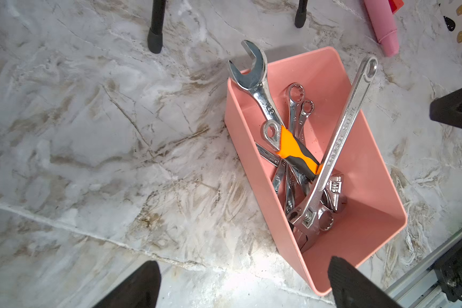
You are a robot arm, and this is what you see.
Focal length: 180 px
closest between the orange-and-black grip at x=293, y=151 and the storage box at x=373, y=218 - the orange-and-black grip
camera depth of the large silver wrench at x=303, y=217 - 23 cm
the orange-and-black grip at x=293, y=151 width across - 3 cm
